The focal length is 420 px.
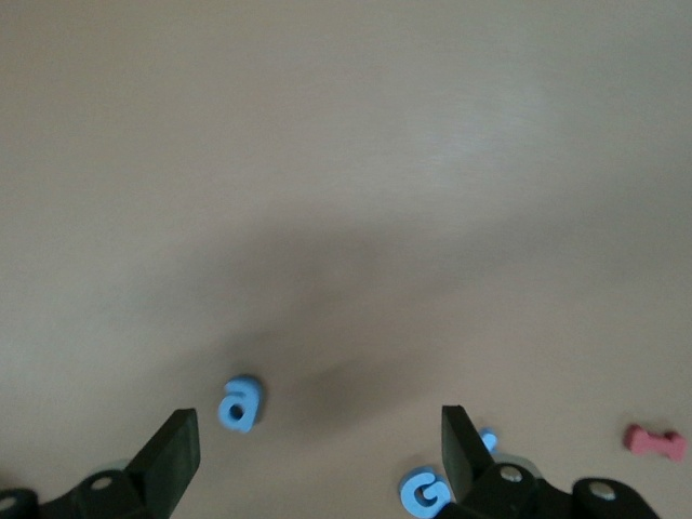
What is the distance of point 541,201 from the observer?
250mm

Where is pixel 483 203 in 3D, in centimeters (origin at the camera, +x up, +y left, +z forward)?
(3.5, -8.2, 25.2)

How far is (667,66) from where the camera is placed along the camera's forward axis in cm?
23.7

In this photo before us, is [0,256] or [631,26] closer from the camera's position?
[631,26]

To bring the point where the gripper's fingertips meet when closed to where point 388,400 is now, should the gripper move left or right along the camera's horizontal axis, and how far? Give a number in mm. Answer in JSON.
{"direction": "right", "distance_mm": 37}

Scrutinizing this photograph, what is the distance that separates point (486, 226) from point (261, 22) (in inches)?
7.12

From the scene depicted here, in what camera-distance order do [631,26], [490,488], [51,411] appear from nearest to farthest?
[490,488]
[631,26]
[51,411]

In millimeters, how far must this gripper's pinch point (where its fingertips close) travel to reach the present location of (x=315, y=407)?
117

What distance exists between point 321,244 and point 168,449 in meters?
0.156

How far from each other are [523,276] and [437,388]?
89mm

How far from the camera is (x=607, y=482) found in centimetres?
9.6

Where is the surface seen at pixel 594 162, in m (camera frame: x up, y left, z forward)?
(0.058, -0.146, 0.246)

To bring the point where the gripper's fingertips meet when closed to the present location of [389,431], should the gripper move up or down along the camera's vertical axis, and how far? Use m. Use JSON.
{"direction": "down", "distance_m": 0.052}

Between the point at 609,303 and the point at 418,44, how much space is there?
0.637 ft

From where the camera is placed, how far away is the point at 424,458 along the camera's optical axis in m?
0.275

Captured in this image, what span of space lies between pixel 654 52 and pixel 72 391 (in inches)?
16.51

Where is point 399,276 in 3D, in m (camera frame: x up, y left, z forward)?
(-0.009, -0.032, 0.260)

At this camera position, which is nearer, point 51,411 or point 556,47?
point 556,47

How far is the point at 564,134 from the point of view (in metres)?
0.245

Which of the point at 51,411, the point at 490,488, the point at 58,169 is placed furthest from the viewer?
the point at 51,411

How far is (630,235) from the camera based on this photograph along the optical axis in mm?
250

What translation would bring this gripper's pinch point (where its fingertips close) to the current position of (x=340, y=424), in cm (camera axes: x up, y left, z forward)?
(-4.8, -0.5, 11.1)

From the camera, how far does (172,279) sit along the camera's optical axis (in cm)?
26.8

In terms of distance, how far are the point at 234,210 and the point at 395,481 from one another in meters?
0.207

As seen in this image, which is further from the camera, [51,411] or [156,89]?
[51,411]

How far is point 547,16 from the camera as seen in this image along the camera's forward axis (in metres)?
0.237

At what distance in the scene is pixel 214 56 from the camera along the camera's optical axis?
249 mm
